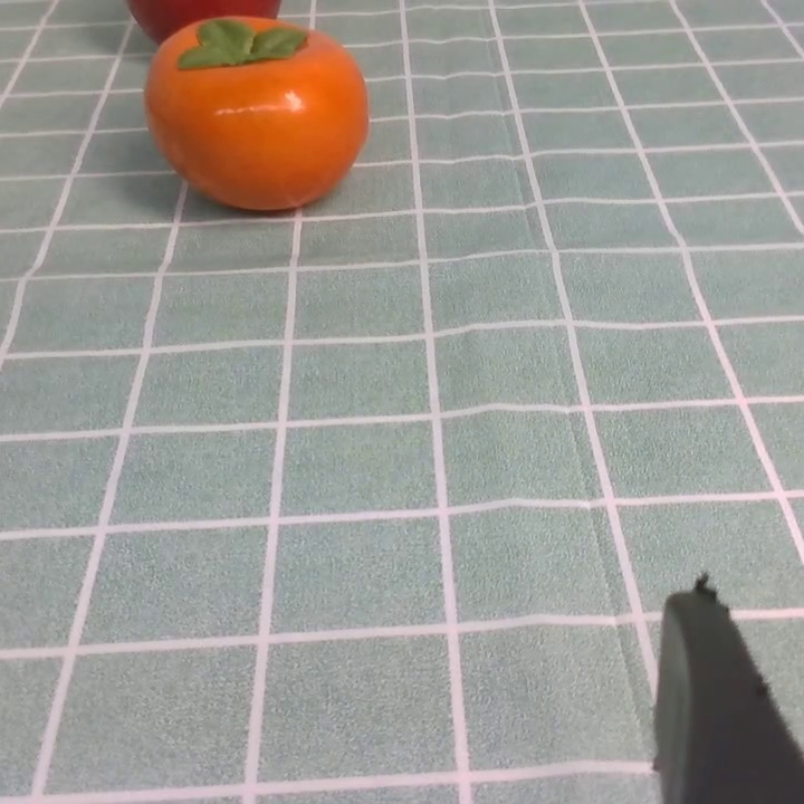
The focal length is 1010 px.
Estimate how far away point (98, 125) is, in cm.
48.2
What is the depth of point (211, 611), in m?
0.277
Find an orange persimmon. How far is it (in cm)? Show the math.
Position in the image: (254, 112)
Endpoints: (144, 106), (367, 106)
Apparent size = 367 - 144 = 223 px
Physical size ≈ 8.4 cm
Depth = focal length * physical size / apparent size = 1010 * 8.4 / 223 = 38.0 cm
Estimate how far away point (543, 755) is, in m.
0.243
